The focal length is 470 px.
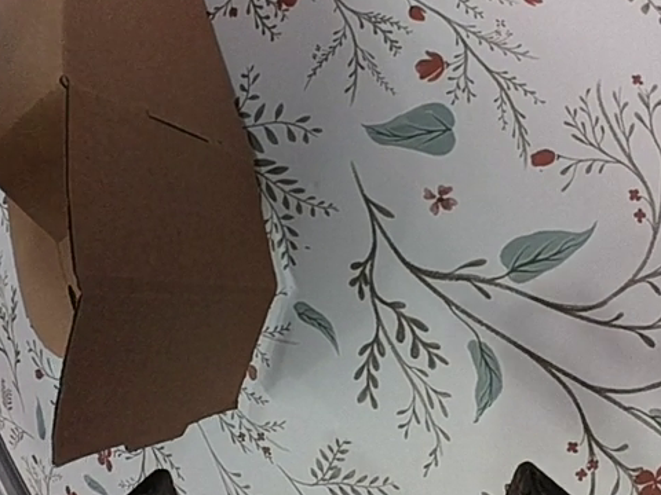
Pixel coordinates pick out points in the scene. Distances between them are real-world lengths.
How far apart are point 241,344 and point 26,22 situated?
13.9cm

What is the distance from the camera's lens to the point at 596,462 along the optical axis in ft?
0.41

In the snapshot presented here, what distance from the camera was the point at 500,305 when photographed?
145 millimetres

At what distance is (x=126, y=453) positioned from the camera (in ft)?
0.72

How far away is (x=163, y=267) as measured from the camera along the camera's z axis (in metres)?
0.12

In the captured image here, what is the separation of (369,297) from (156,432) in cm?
8.9

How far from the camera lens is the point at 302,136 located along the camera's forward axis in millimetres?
181

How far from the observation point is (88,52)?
0.392 ft

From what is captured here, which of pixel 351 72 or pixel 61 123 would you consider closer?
pixel 61 123

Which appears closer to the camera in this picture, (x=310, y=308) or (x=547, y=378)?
(x=547, y=378)

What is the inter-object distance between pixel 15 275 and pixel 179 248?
0.23 meters

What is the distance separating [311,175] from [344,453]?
10.6cm

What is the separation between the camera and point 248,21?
0.20 m

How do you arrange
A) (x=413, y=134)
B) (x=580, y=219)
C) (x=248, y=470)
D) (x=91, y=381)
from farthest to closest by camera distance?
1. (x=248, y=470)
2. (x=413, y=134)
3. (x=580, y=219)
4. (x=91, y=381)

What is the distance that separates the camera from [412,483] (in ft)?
0.50

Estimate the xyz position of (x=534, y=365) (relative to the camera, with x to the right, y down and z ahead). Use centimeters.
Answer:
(6.6, 3.8, 13.8)

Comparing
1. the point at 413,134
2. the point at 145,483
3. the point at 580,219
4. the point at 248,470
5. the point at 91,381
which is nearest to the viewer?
the point at 145,483

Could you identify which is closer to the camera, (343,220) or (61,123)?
(61,123)

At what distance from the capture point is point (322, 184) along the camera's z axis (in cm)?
17.6

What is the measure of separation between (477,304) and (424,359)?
26mm

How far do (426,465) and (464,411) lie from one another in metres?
0.03

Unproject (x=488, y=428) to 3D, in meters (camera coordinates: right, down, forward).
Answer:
(0.053, 0.060, 0.143)

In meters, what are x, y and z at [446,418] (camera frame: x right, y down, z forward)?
(0.040, 0.058, 0.150)
